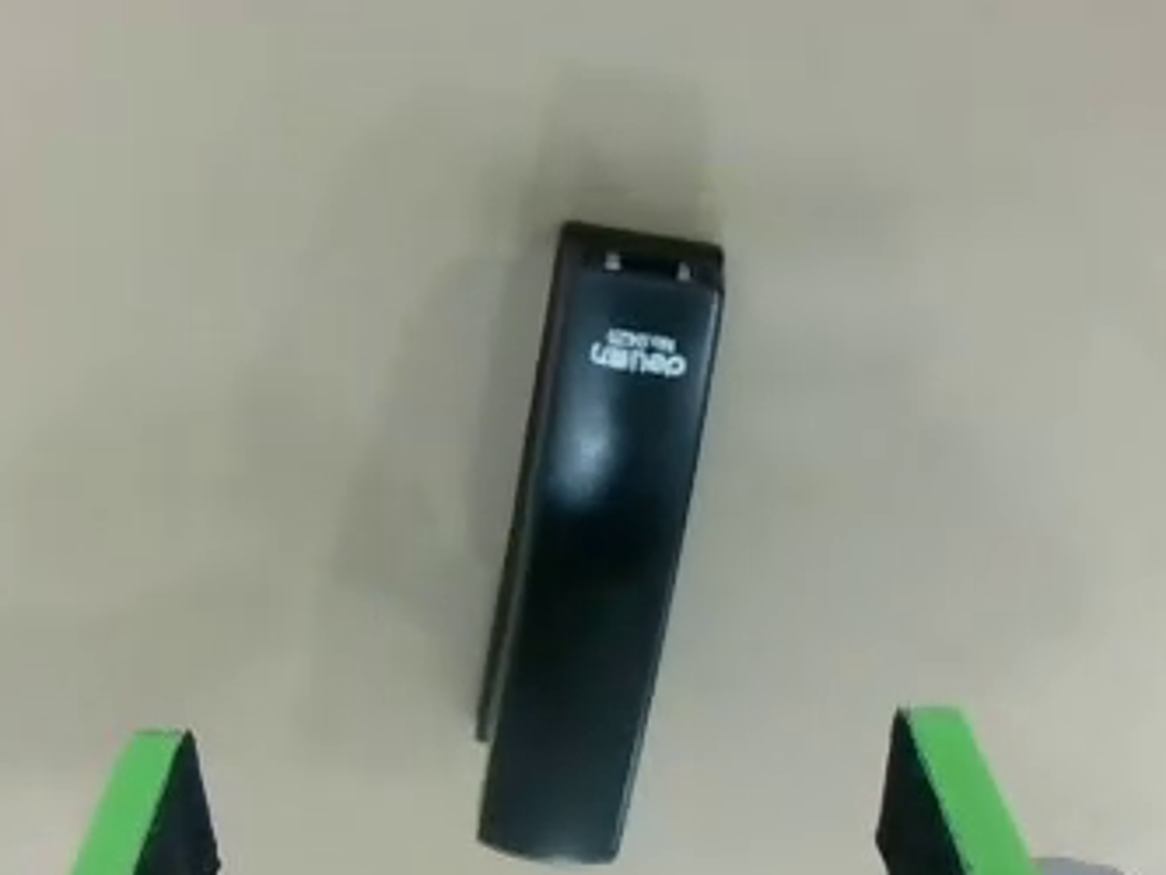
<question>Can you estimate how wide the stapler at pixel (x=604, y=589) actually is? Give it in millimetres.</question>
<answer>30 millimetres</answer>
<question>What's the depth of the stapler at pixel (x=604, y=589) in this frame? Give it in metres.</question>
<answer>0.223 metres</answer>
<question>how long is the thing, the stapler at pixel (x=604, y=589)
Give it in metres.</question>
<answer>0.118 metres</answer>
